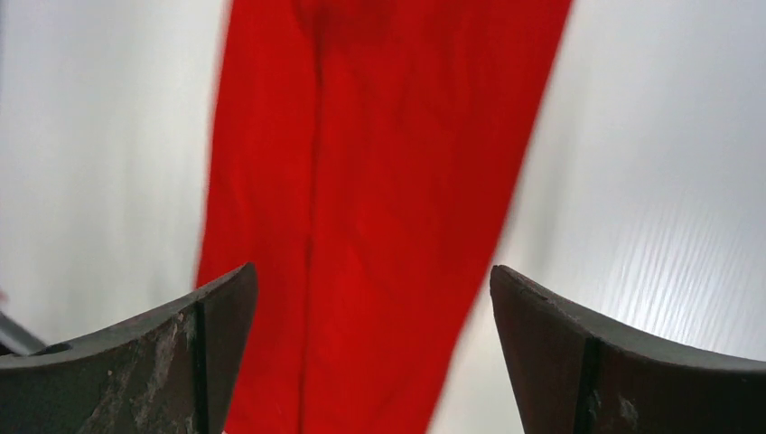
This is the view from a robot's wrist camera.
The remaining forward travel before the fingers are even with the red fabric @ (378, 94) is 165 millimetres.
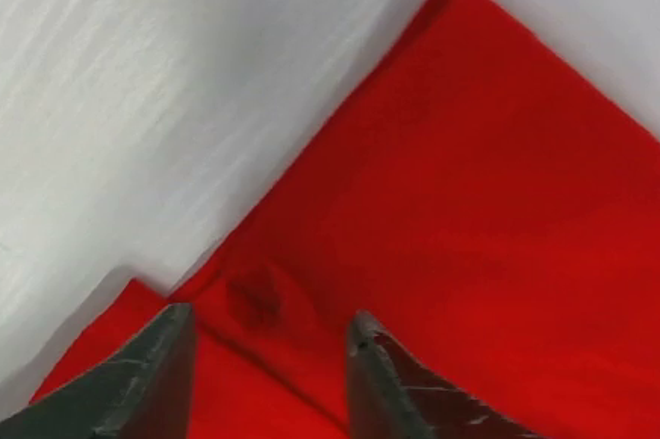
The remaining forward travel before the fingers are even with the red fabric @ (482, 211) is 41 millimetres.
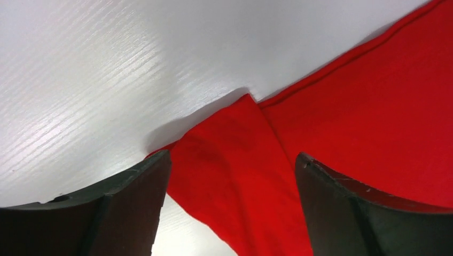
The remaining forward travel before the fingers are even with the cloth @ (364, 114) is 50 millimetres.
